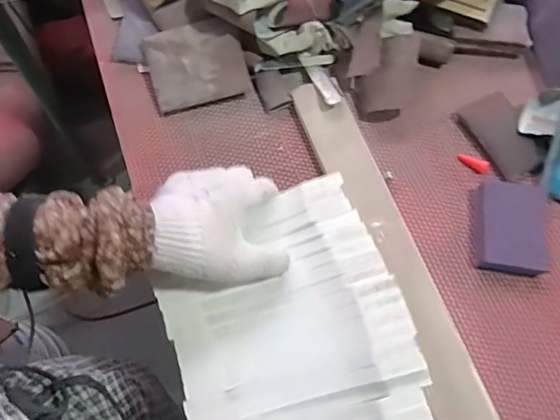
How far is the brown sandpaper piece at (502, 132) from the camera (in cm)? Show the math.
Opposite edges: (475, 101), (533, 175)
Physical size ≈ 11.6 cm
Apparent size = √((533 - 475)² + (175 - 101)²) = 94 px
Focal length ≈ 490 px
Distance = focal length × physical size / apparent size = 490 × 11.6 / 94 = 60.5 cm
